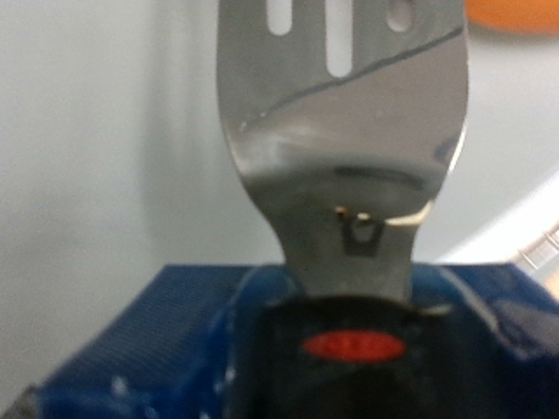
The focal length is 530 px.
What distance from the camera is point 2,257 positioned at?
20.9 cm

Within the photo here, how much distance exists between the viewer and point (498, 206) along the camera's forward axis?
1.038ft

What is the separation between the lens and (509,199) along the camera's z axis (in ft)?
1.021

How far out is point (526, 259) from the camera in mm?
338

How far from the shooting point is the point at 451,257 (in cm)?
33.0
